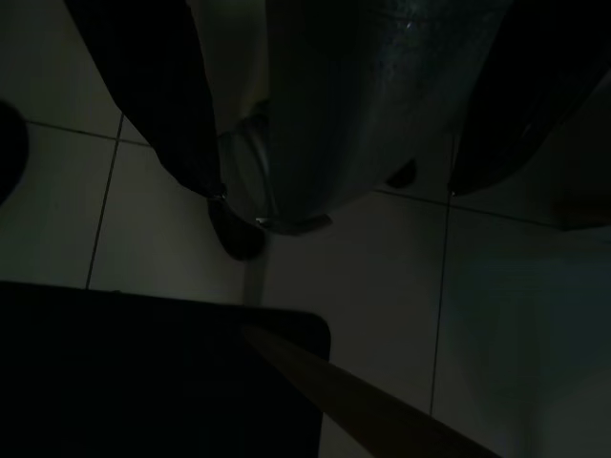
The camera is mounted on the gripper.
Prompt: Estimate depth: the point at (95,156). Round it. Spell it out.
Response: fifty-five centimetres

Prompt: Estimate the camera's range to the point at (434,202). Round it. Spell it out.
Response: sixty-six centimetres

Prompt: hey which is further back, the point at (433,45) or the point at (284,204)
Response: the point at (284,204)

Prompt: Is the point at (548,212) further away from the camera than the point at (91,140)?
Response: yes

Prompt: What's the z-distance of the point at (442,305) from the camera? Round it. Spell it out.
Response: sixty-six centimetres

